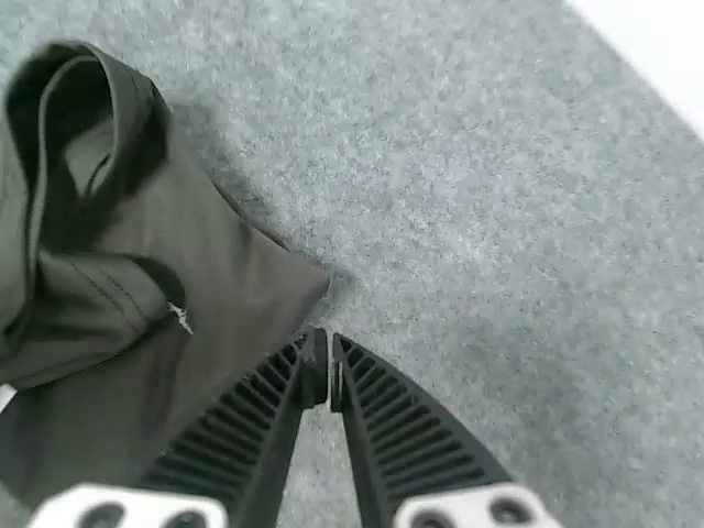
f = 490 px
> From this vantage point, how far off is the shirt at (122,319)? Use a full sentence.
The estimated depth of the shirt at (122,319) from the camera is 0.216 metres.
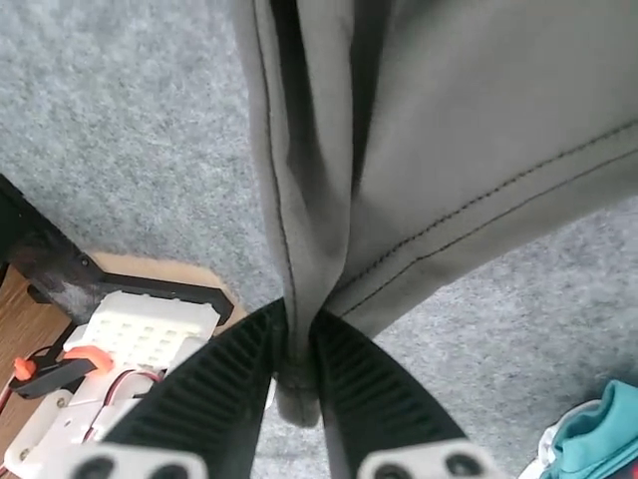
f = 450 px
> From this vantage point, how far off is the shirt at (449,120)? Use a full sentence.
The estimated depth of the shirt at (449,120) from the camera is 0.141 metres.
